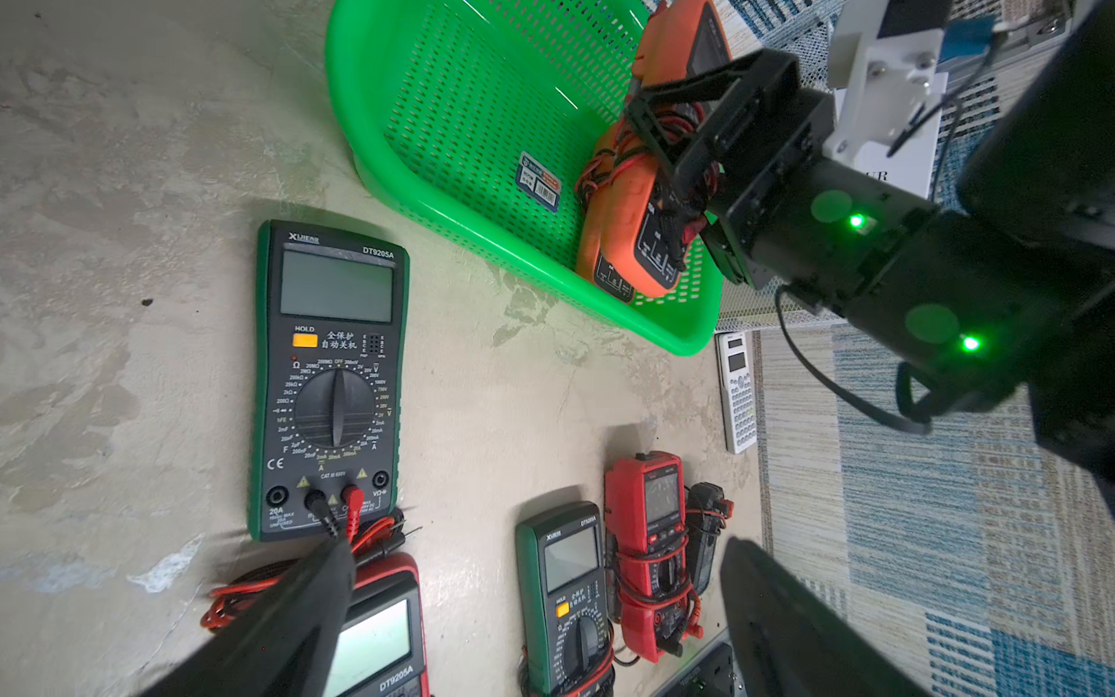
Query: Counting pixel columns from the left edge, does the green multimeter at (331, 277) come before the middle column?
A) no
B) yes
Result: B)
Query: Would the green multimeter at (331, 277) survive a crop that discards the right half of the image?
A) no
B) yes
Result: B)
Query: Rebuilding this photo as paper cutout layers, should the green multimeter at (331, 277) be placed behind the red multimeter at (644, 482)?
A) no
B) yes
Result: A)
